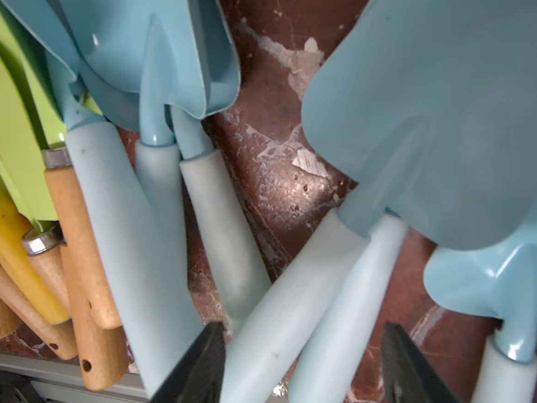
lateral and vertical gripper move to the shovel at <441, 111> (cm) = 4.0 right and 5.8 up
